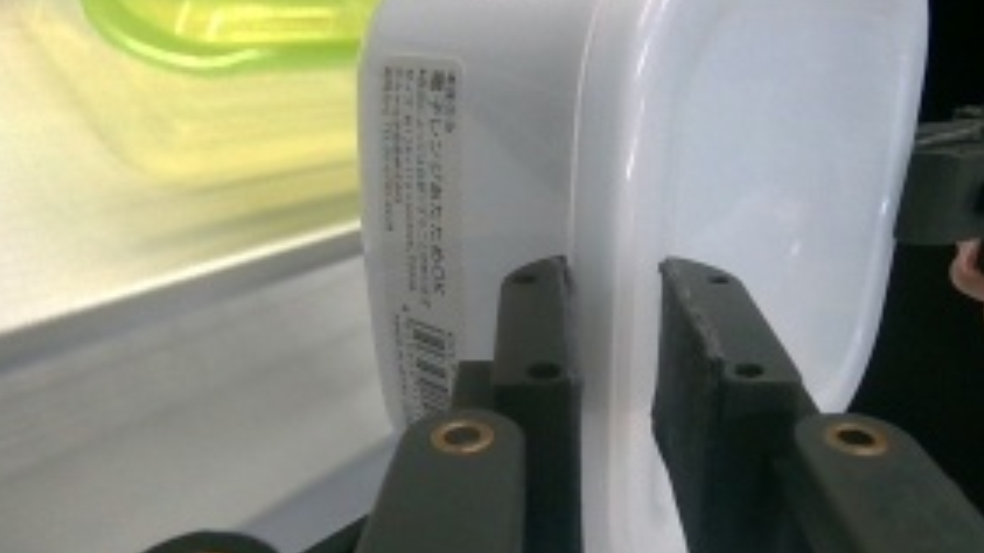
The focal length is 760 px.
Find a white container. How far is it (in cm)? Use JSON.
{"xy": [639, 89], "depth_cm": 10.9}
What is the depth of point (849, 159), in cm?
18.1
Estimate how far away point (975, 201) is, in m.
0.191
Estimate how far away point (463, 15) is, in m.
0.135
